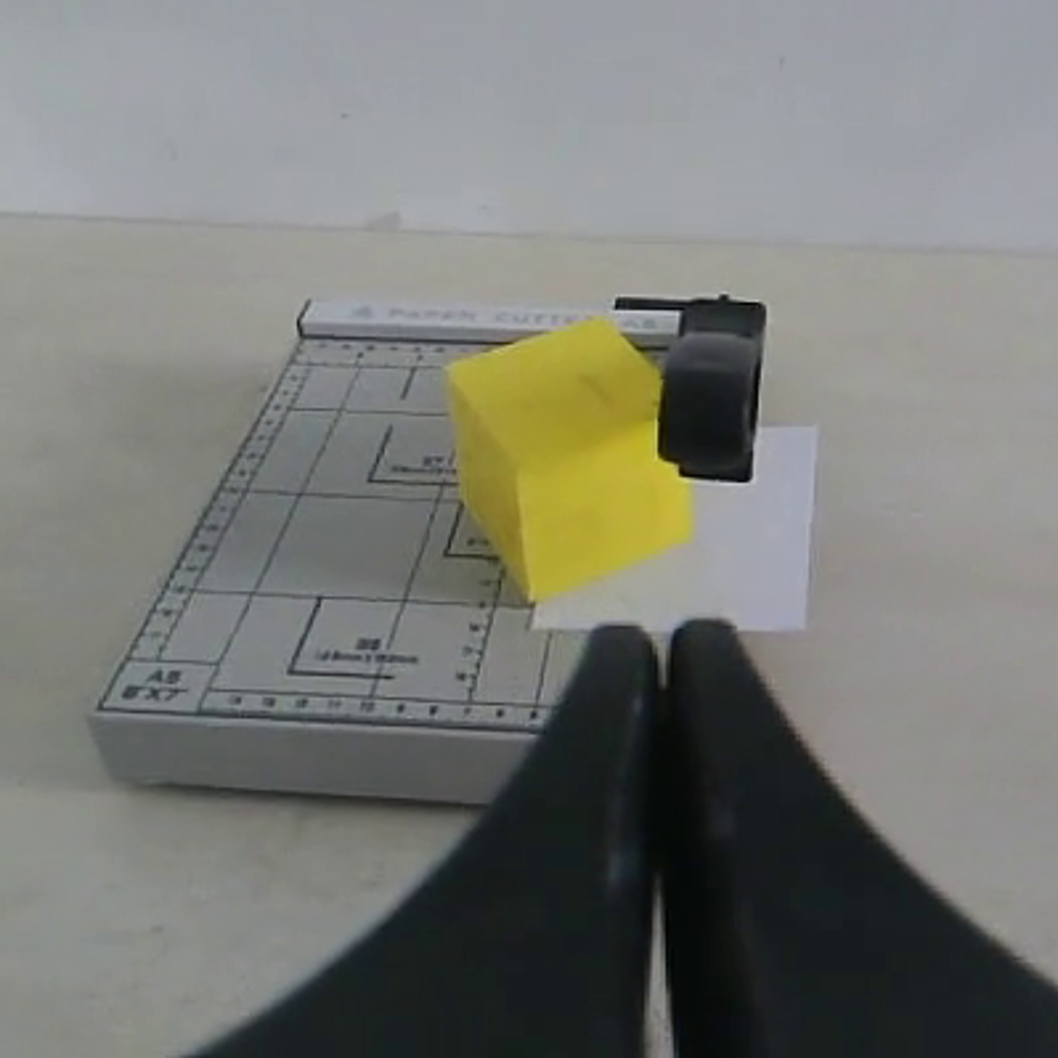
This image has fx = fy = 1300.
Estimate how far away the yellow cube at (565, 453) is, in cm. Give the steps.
Real span ≈ 8.4 cm
Opposite edges: (531, 336), (601, 573)
Span in pixels = √((601 - 531)² + (573 - 336)²) = 247 px
Distance from the camera = focal length × real span / span in pixels = 1300 × 8.4 / 247 = 44.2 cm
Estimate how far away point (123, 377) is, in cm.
60.5
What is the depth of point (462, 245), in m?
0.703
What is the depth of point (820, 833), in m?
0.081
